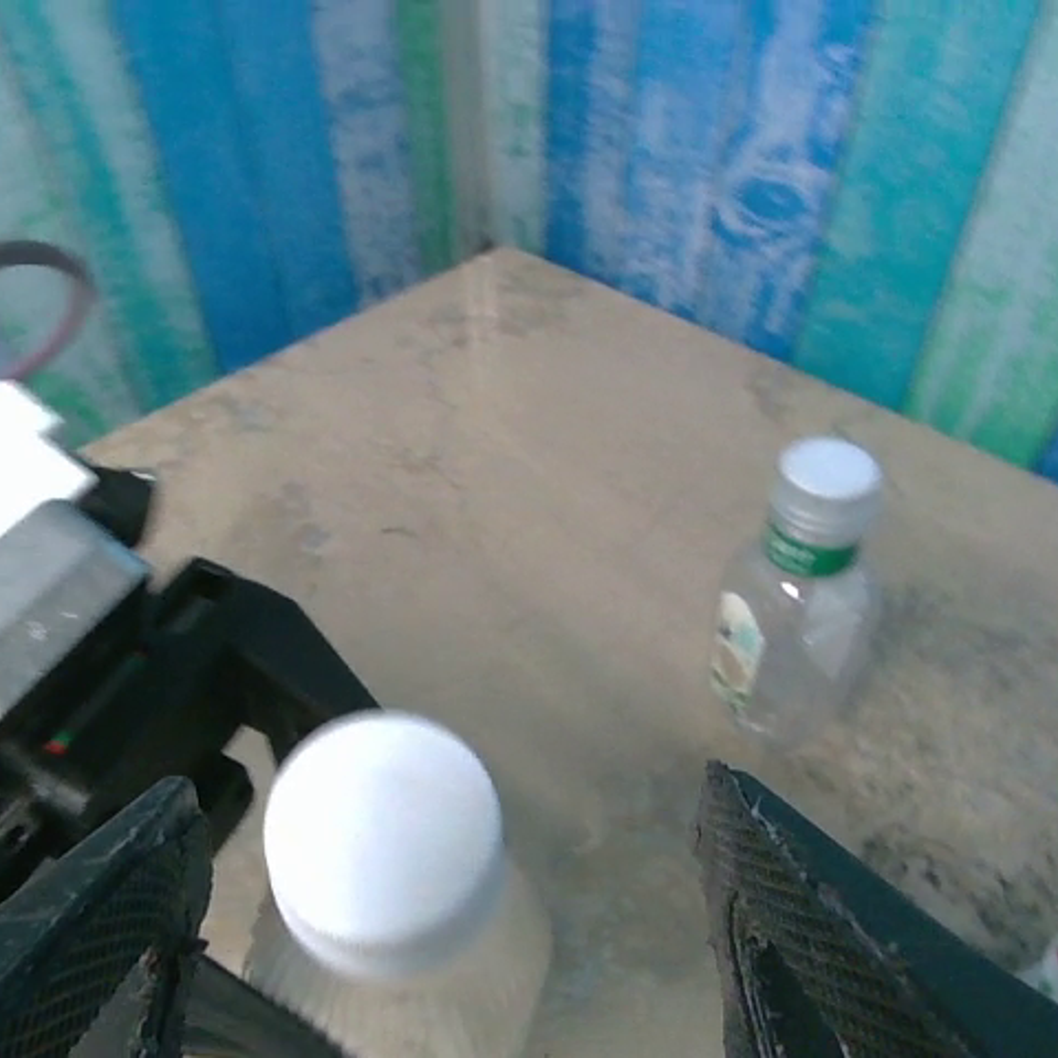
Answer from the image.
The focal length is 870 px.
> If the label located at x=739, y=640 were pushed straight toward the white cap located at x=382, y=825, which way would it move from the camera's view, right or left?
Left.
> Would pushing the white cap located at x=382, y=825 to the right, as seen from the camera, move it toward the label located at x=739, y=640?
Yes.
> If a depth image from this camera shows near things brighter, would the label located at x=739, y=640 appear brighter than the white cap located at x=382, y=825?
No.
